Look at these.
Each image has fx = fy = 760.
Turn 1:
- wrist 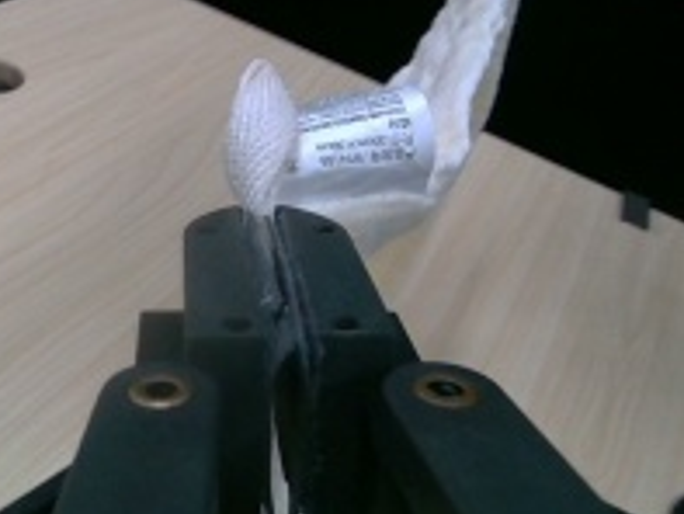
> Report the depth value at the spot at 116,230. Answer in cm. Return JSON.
{"value_cm": 41.8}
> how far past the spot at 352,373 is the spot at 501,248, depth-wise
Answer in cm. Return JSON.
{"value_cm": 44.3}
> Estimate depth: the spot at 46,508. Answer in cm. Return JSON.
{"value_cm": 6.4}
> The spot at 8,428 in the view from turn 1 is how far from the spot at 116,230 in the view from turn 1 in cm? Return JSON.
{"value_cm": 14.5}
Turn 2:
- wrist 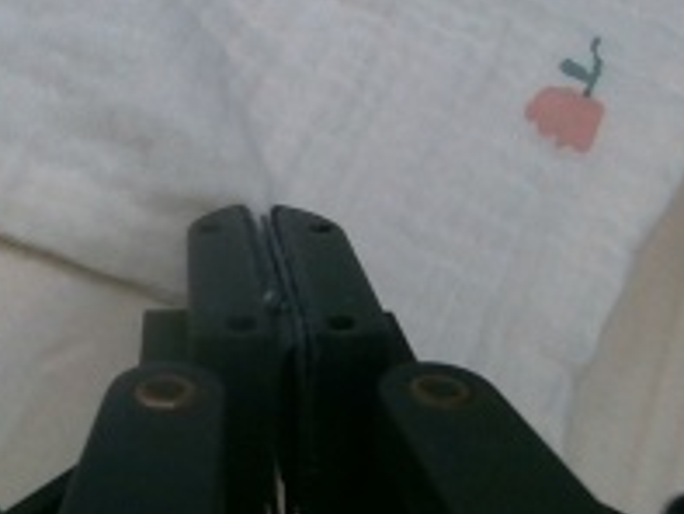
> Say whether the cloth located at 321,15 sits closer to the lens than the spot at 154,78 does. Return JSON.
{"value": false}
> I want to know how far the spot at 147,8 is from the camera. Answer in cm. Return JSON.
{"value_cm": 11.5}
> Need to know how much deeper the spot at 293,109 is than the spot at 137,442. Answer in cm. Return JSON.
{"value_cm": 5.9}
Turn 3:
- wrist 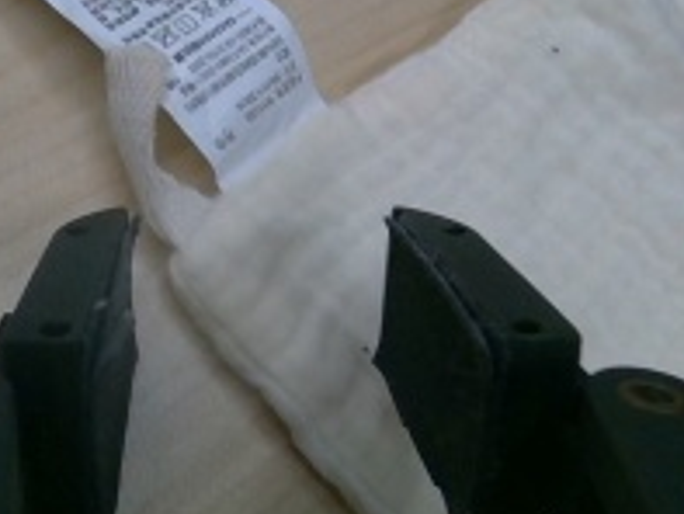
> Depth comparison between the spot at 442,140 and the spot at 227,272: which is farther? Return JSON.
{"value": "spot at 442,140"}
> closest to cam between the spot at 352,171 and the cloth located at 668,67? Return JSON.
{"value": "spot at 352,171"}
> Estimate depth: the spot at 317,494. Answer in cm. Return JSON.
{"value_cm": 11.1}
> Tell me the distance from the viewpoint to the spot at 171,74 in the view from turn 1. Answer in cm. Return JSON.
{"value_cm": 57.4}
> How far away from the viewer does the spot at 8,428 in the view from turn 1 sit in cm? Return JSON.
{"value_cm": 30.4}
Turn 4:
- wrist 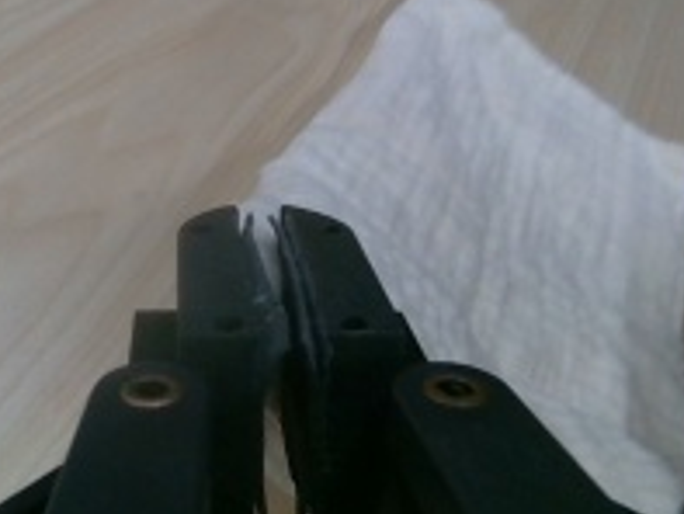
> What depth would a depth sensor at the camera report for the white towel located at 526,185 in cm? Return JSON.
{"value_cm": 28.4}
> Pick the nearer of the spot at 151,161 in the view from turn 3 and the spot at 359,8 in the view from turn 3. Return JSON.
{"value": "spot at 151,161 in the view from turn 3"}
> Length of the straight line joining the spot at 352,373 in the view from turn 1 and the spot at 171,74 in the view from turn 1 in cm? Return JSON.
{"value_cm": 53.5}
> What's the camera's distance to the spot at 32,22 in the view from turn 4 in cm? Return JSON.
{"value_cm": 21.8}
